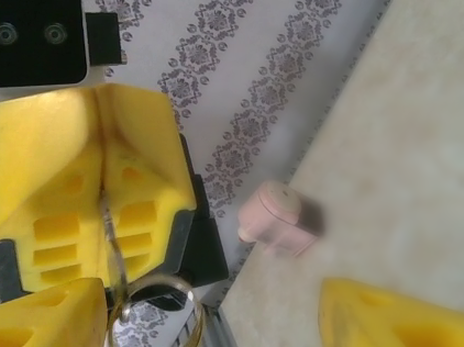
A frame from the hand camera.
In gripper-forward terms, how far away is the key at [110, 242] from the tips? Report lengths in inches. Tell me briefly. Roughly 0.6 inches.
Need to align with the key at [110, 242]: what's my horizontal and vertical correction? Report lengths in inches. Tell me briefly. Needs 1.0 inches left and 0.1 inches up to point at the key at [110, 242].
